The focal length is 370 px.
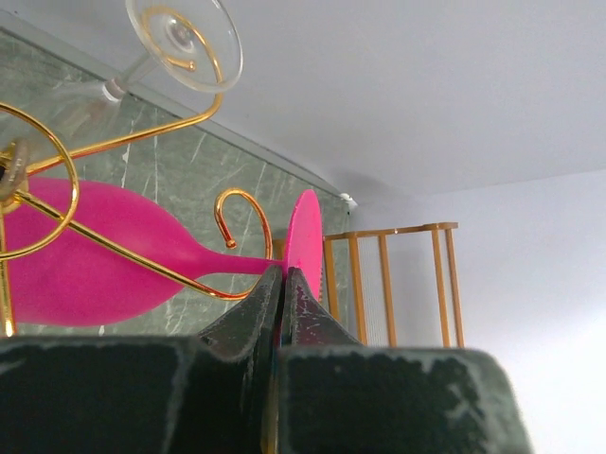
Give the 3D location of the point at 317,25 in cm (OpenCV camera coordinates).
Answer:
(1.8, -23.3, 41.8)

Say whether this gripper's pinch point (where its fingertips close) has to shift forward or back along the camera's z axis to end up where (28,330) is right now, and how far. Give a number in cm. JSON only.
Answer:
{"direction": "forward", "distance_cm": 24.1}

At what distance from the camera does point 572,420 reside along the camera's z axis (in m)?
0.685

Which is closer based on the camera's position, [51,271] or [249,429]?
[249,429]

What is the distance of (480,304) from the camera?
0.811 meters

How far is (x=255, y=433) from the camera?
66 millimetres

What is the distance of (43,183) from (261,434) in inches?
5.86

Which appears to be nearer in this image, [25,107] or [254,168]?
[25,107]

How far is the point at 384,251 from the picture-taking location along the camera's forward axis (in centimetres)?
76.9

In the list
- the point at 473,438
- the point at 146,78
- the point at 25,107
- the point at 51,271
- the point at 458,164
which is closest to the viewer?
the point at 473,438

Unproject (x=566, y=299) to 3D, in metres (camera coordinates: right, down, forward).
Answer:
(0.521, 0.138, 0.721)

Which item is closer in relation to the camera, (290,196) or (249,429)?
(249,429)

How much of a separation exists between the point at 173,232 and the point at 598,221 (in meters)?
0.837

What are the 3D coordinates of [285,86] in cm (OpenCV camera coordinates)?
(-2.4, -20.9, 54.0)

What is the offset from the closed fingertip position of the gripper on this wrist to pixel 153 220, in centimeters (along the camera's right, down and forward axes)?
(-6.8, -2.3, 1.6)

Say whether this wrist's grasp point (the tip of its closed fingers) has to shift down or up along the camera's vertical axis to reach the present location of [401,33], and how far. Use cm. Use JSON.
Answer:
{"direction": "up", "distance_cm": 24.5}

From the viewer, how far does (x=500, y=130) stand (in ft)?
2.029

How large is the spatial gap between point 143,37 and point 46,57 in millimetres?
377

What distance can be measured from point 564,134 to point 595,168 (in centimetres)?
18.7

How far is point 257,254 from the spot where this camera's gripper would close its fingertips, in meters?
0.546

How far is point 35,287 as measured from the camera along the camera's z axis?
0.145 meters

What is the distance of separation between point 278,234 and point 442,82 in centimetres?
39.7

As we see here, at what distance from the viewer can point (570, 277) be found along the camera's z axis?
2.375 ft

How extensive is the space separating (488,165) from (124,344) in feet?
2.722

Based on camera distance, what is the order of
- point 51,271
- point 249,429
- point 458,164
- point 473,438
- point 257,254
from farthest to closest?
point 458,164
point 257,254
point 51,271
point 249,429
point 473,438

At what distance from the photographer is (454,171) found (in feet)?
2.609

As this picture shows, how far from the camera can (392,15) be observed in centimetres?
39.8
